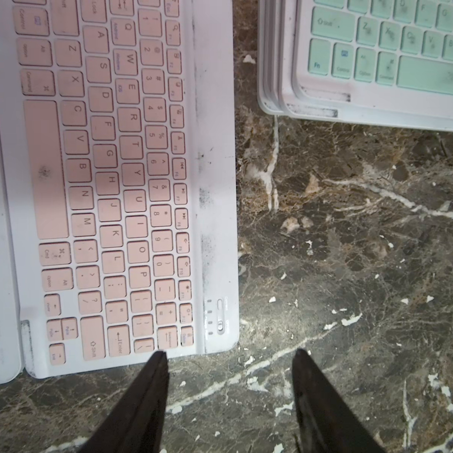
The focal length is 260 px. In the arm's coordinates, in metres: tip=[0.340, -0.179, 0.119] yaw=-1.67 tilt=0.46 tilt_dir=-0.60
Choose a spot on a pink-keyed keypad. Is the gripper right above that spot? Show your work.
Pink-keyed keypad: at (115, 177)
Spot straight below the gripper: (197, 281)
Gap right in the picture ≈ -0.056 m
Gap up in the picture ≈ 0.072 m
Picture right, in the arm's axes = (cos(yaw), sin(yaw)) = (cos(-1.67), sin(-1.67)) = (-0.099, -0.995)
Picture up, in the arm's axes = (-sin(yaw), cos(yaw)) = (0.995, -0.099)
Move = gap right × picture right + gap up × picture up = -0.056 × (-0.099, -0.995) + 0.072 × (0.995, -0.099) = (0.077, 0.049) m
Target = tip + move = (0.340, -0.179) + (0.077, 0.049) = (0.417, -0.130) m
Distance to move = √(0.077² + 0.049²) = 0.091 m
Lined up (within 0.02 m)? 0.091 ≥ 0.02, so no
